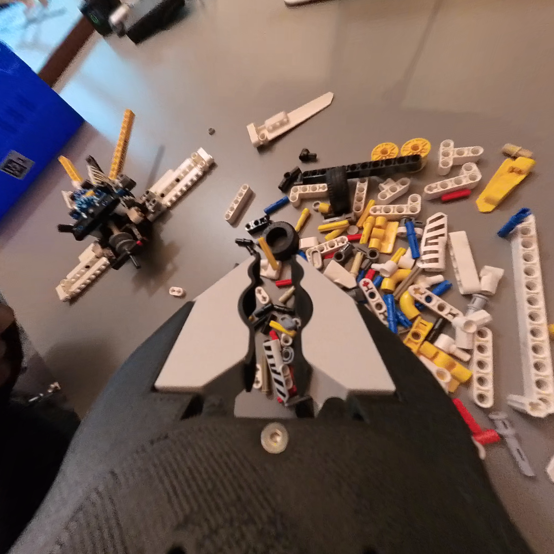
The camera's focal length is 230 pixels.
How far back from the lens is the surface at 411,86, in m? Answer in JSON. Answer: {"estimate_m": 0.195}
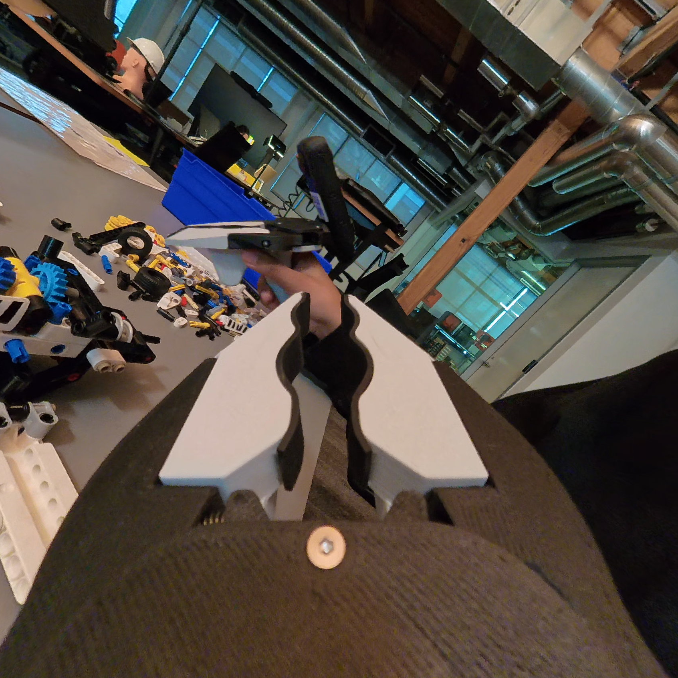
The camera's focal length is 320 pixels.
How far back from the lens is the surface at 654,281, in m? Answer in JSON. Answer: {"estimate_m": 2.605}
